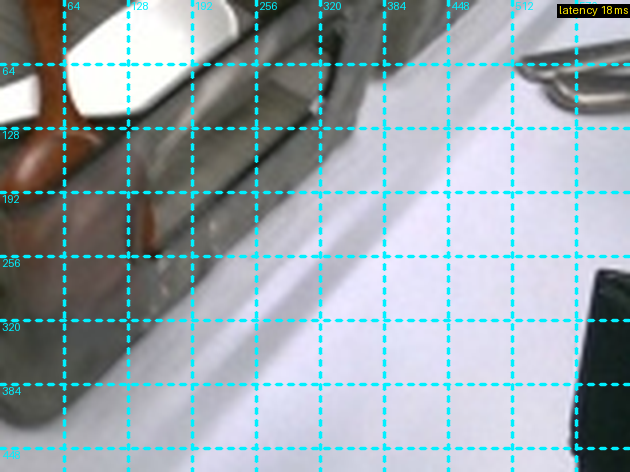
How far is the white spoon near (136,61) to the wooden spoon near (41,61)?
0.029m.
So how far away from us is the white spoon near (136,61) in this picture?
0.267m.
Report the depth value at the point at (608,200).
0.287m.
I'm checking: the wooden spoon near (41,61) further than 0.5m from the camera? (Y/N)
N.
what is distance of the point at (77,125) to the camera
0.240m.
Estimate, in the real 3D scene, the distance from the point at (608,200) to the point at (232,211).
0.129m.
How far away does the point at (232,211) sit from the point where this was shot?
0.226m.
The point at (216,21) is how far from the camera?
0.273m.
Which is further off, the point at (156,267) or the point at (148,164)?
The point at (156,267).
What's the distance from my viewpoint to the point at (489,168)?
0.288m.
